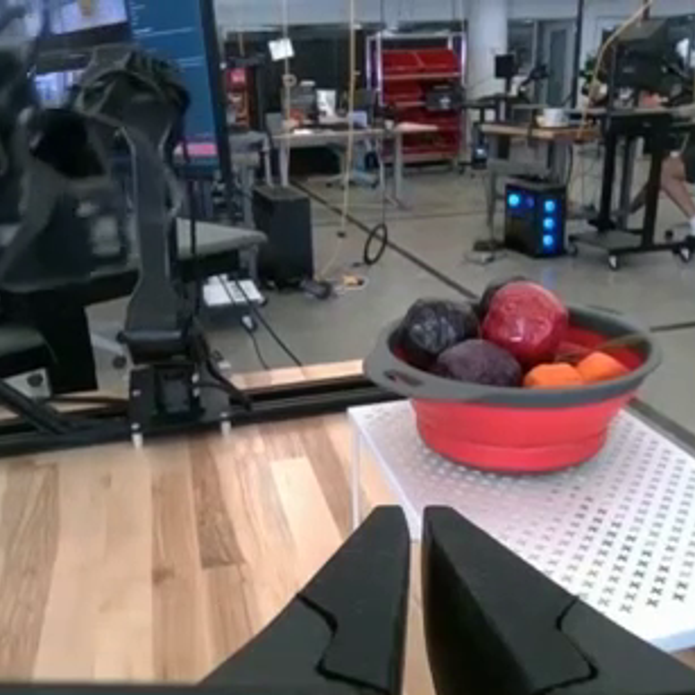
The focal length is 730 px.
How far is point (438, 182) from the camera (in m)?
6.451
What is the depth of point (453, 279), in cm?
467.9
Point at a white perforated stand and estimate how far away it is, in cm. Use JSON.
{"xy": [639, 528], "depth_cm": 45.2}
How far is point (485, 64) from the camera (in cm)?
544.0
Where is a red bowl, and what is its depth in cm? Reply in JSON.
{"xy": [496, 428], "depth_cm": 47.9}
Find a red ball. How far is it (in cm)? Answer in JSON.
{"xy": [528, 318], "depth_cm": 51.3}
